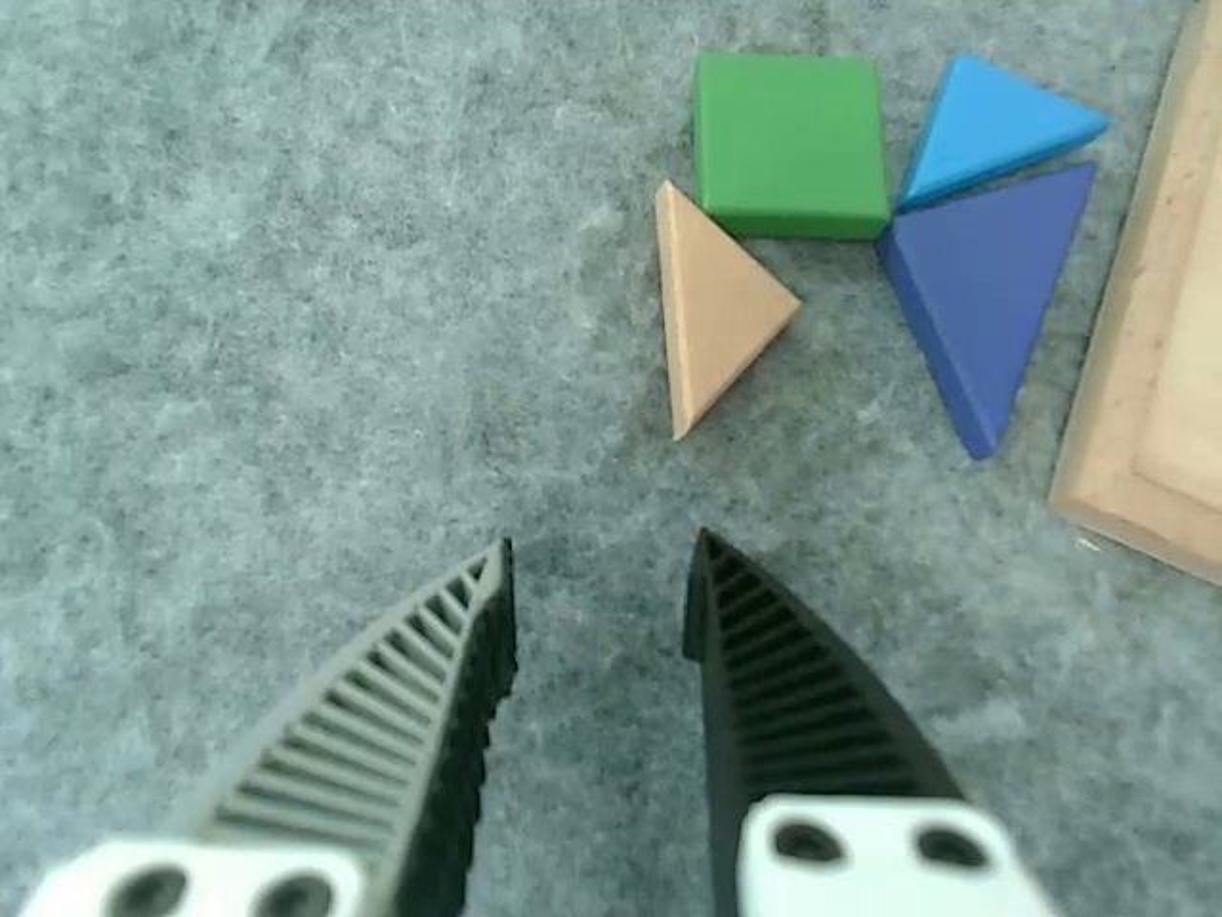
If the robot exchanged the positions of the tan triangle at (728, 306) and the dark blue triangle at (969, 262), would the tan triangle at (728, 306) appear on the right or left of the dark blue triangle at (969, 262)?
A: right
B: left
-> A
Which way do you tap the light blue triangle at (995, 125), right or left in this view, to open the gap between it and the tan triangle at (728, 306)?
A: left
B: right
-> B
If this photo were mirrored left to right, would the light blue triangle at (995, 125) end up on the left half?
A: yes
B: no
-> A
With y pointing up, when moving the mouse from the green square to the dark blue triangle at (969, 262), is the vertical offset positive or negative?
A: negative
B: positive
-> A
